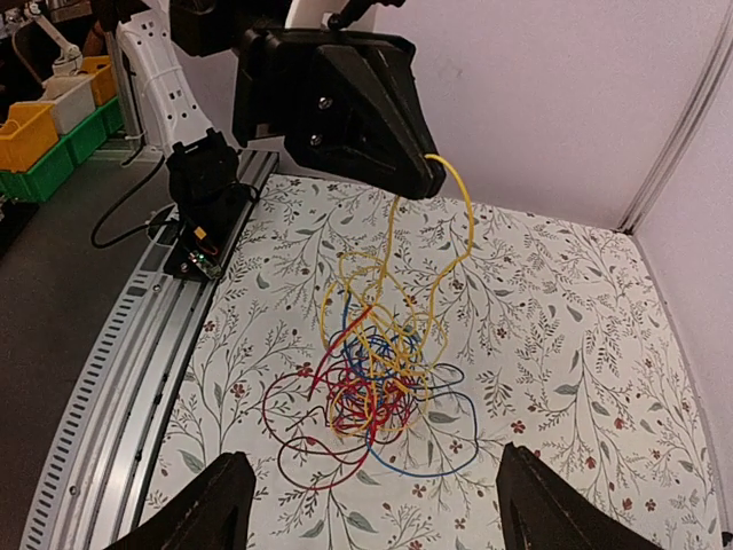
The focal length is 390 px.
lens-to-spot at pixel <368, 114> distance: 0.155 metres
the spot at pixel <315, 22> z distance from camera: 0.168 metres
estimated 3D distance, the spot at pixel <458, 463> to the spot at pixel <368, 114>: 0.349 metres
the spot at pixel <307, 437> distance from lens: 0.368 metres
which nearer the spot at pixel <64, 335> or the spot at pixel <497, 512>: the spot at pixel <497, 512>
